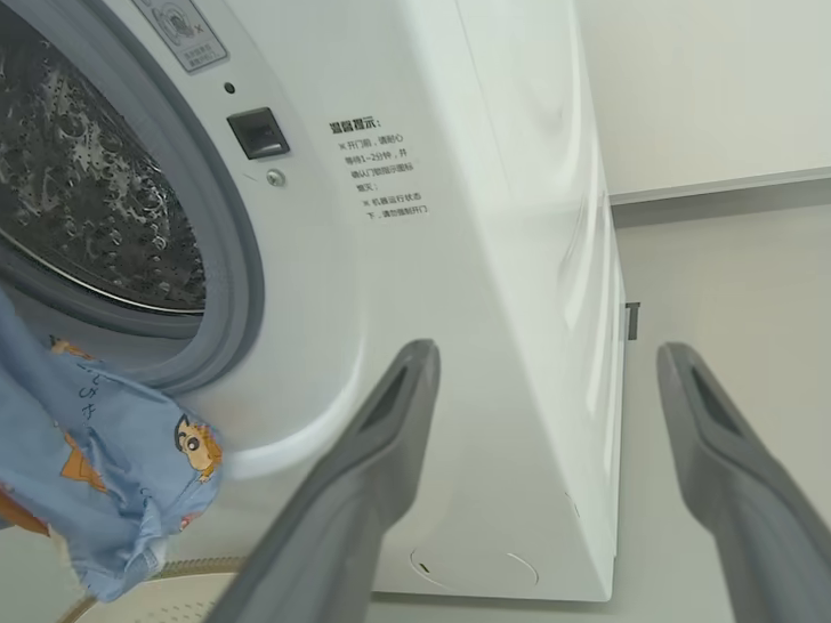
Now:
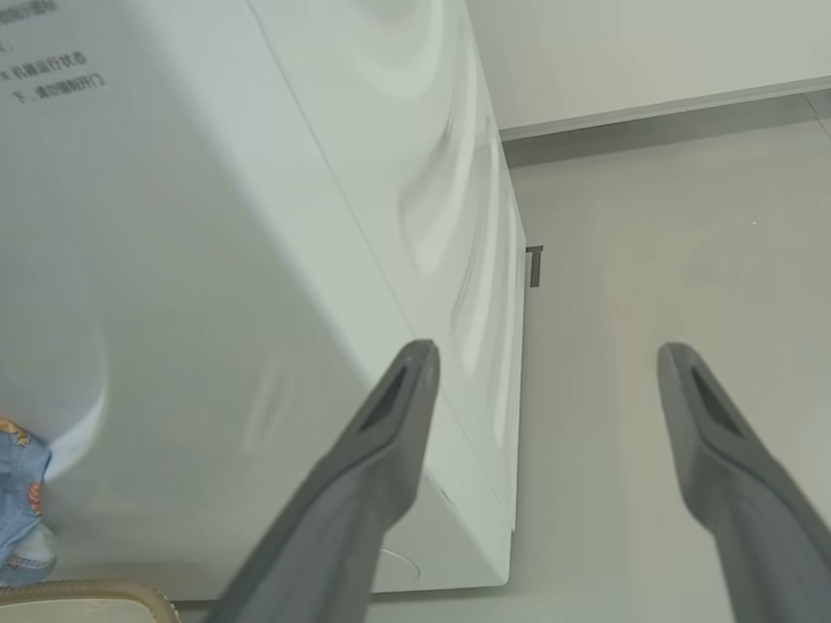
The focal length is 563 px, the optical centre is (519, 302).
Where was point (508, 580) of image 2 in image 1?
[611, 599]
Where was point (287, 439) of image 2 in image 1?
[466, 454]
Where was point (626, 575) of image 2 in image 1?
[716, 606]
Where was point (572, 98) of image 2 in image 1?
[671, 170]
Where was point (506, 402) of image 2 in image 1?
[612, 441]
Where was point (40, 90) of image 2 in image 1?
[385, 212]
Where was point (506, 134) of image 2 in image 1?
[614, 199]
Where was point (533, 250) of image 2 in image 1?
[632, 306]
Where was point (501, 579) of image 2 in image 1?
[606, 596]
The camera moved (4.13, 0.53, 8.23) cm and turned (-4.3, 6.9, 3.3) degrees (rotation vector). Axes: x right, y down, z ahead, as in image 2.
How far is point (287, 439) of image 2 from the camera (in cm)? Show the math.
Same point in image 1: (466, 454)
Lens distortion: small
With the camera's turn undone = (466, 454) rotated by (4.3, -6.9, -3.3) degrees = (406, 416)
Parallax in x = 406 − 287 = 119 px
Pixels from centre = 406 − 519 = -113 px
Depth = (focal length × move right − pixels from centre × move ahead) / parallax = (563 × 4.13 − (-113) × 8.23) / 119 = (2325.19 − (-929.99)) / 119 = 3255.18 / 119 = 27.4 cm
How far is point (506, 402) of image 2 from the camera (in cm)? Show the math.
Same point in image 1: (612, 441)
Lens distortion: small
With the camera's turn undone = (612, 441) rotated by (4.3, -6.9, -3.3) degrees = (549, 392)
Parallax in x = 549 − 506 = 43 px
Pixels from centre = 549 − 519 = 30 px
Depth = (focal length × move right − pixels from centre × move ahead) / parallax = (563 × 4.13 − 30 × 8.23) / 43 = (2325.19 − 246.9) / 43 = 2078.29 / 43 = 48.3 cm
